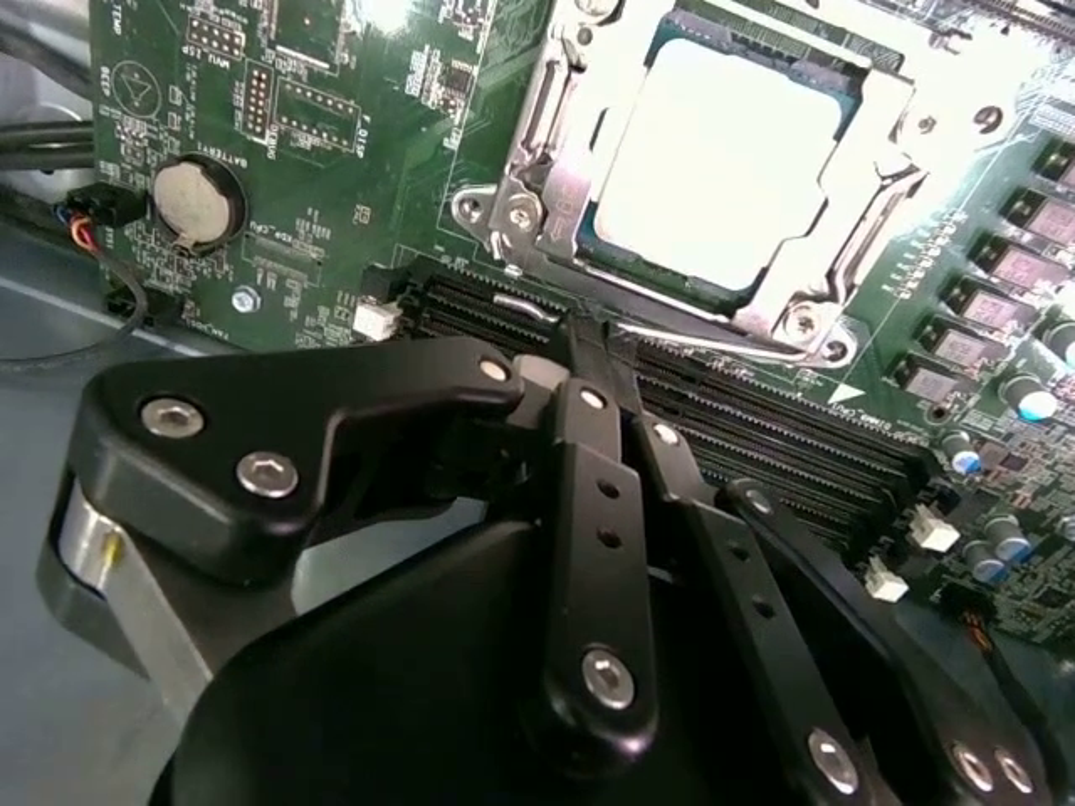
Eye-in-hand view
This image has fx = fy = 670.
> Hey, how wide's the cpu at column 716, row 160, in centimeters?
4.4 cm
> Checking: how far is the board at column 303, row 101 from my camera right now, in centimeters?
15.2 cm
> Compare the depth of the cover at column 548, row 118 and the long black connectors at column 758, row 435; which is closer to the camera?
The cover
